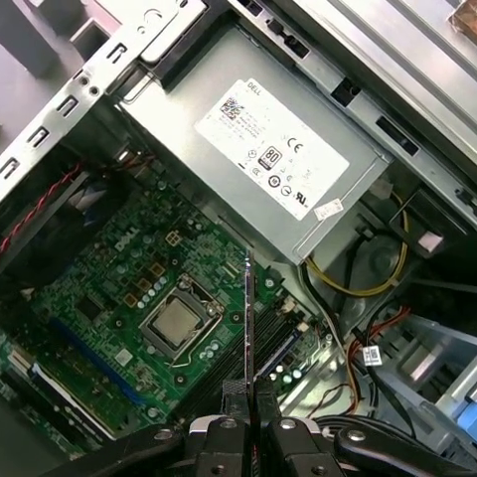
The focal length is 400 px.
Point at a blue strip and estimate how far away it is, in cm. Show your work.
Position in the image: (54, 322)
Endpoints: (51, 318), (142, 404)
Apparent size = sqrt((142 - 51)^2 + (404 - 318)^2) = 125 px
Actual size: about 11.2 cm
Depth = focal length * actual size / apparent size = 400 * 11.2 / 125 = 35.8 cm
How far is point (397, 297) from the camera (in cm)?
35.4
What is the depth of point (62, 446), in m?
0.350
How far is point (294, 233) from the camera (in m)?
0.216
